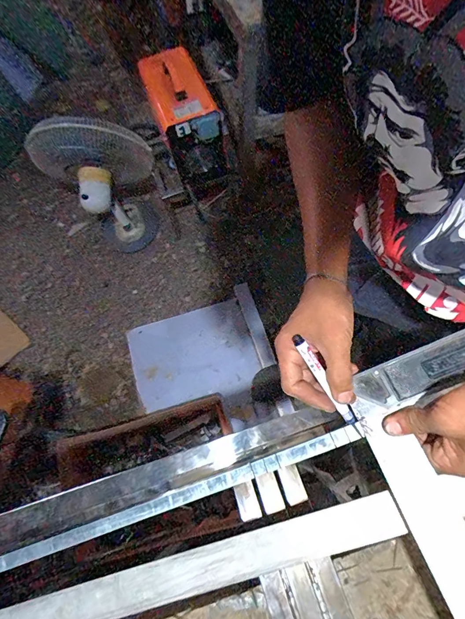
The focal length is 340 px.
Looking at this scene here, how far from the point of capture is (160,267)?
1.523m

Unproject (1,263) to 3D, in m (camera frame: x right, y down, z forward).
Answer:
(-0.961, -0.194, 1.402)

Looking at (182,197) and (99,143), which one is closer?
(99,143)

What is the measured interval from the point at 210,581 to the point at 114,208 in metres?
1.422

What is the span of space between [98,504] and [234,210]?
1.360 metres

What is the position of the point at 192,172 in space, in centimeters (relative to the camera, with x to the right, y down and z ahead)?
(-15.0, -51.6, 127.0)

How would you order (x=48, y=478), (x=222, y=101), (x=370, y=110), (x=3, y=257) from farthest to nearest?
(x=3, y=257)
(x=222, y=101)
(x=48, y=478)
(x=370, y=110)

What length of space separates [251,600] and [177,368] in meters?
0.946

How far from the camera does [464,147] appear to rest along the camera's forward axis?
9.23 inches

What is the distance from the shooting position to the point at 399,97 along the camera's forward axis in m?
0.240

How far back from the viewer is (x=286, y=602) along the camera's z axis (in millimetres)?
373

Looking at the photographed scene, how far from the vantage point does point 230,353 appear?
133.6cm

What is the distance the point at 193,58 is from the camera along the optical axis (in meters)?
1.212

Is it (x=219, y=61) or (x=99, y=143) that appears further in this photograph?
(x=219, y=61)

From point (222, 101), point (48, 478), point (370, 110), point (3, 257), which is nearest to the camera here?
point (370, 110)

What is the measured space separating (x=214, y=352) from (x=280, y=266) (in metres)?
0.506

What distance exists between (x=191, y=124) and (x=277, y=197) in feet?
1.803

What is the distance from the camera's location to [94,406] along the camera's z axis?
126.3 centimetres

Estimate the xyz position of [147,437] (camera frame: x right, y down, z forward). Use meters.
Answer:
(-0.291, 0.438, 1.147)

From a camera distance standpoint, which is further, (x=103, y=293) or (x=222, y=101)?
(x=103, y=293)

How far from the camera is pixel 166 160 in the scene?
5.484ft

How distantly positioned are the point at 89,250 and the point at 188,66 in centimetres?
83.6

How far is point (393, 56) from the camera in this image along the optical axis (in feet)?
0.733
